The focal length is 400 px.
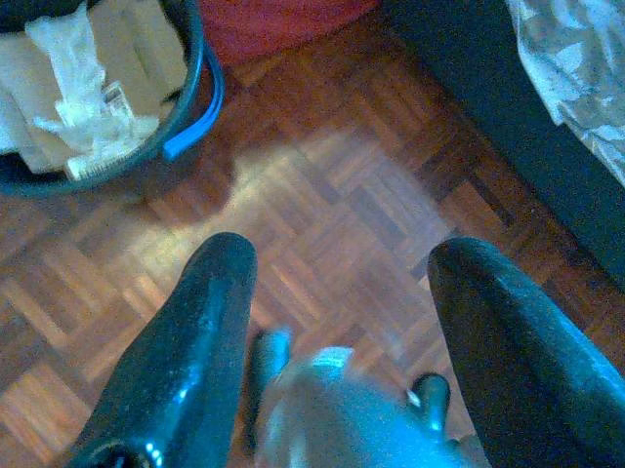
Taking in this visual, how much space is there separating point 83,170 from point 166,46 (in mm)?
171

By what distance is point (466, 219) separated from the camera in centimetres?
69.7

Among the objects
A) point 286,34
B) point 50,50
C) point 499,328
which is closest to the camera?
point 499,328

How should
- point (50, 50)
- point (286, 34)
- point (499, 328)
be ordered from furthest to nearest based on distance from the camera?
point (286, 34), point (50, 50), point (499, 328)

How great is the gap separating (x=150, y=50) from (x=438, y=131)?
0.47m

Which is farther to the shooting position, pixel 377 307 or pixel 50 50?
pixel 377 307

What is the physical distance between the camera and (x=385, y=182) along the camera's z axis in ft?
2.24

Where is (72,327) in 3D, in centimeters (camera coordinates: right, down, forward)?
(-37.6, 14.0, 59.9)

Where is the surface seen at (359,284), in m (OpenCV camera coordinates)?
(0.071, 0.083, 0.669)

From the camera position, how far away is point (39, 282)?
59.9 centimetres

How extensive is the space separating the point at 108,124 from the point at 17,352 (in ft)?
1.26

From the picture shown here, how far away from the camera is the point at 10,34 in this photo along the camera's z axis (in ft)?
1.40

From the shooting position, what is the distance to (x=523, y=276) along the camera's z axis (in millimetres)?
76

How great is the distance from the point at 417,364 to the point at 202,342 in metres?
0.67

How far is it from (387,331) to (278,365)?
18.9 cm

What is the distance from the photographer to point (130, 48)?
47.5cm

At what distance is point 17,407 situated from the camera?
582 mm

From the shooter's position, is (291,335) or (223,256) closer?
(223,256)

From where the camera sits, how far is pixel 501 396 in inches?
2.72

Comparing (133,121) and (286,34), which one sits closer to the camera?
(133,121)

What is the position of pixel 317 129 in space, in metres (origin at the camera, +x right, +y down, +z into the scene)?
(0.000, -0.180, 0.670)

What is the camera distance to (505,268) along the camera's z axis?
78 mm

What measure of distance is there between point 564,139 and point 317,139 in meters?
0.38
